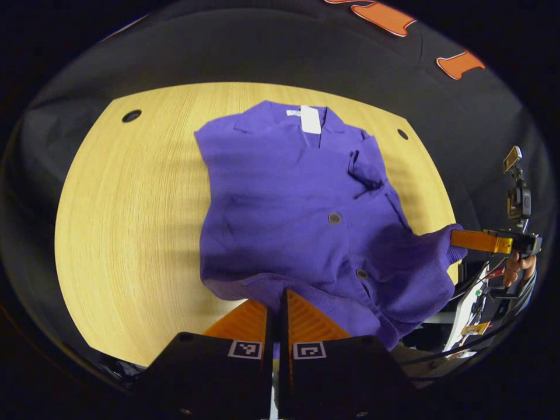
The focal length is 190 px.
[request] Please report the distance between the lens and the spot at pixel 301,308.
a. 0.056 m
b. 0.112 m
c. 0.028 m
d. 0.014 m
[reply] b
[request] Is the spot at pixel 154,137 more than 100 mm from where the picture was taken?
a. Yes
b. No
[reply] a
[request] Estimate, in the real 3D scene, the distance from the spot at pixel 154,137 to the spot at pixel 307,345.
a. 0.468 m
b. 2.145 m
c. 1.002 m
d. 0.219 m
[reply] a
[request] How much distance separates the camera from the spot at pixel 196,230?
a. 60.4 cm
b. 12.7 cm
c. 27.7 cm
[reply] c
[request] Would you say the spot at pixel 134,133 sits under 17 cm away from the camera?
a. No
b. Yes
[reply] a
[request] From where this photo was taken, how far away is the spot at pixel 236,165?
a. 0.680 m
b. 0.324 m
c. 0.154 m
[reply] b
